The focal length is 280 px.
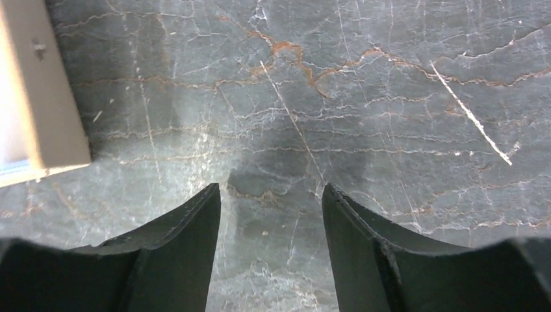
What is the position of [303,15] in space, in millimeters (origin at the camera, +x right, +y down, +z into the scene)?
(15, -75, 148)

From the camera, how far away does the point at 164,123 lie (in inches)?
6.41

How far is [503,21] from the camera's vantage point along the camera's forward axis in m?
0.139

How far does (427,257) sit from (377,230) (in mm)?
37

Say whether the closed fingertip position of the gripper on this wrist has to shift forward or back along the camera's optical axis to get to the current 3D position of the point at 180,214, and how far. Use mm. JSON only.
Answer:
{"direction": "back", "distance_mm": 51}

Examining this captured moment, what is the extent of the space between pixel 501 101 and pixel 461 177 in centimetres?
4.4

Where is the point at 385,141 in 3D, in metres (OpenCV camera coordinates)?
(0.061, -0.008, 0.152)

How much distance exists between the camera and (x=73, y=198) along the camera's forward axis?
6.88 inches

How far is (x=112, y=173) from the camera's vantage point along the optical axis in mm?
170

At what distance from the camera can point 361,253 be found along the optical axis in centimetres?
8.3

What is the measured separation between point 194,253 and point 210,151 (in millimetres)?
74

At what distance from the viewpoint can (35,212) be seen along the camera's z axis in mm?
179

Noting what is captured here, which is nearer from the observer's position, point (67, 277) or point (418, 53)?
point (67, 277)

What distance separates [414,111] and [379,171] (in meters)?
0.037

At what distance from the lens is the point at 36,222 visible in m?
0.179

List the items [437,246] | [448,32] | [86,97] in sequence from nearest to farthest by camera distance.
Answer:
[437,246]
[448,32]
[86,97]

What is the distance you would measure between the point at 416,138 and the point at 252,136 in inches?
3.50

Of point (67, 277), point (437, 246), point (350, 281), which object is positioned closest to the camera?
point (67, 277)

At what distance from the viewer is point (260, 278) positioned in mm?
169

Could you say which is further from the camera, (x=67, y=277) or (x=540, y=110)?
(x=540, y=110)

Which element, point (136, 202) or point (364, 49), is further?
point (136, 202)

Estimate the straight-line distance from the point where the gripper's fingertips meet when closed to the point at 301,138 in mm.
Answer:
32

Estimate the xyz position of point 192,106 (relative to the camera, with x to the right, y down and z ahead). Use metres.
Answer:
(-0.047, -0.029, 0.160)

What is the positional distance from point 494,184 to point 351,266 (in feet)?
0.360

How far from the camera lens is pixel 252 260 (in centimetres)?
16.8

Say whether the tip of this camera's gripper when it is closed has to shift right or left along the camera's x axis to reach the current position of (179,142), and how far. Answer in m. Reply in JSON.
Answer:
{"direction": "left", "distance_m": 0.054}

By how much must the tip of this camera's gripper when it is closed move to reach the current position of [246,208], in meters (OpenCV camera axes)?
(-0.015, 0.013, 0.015)
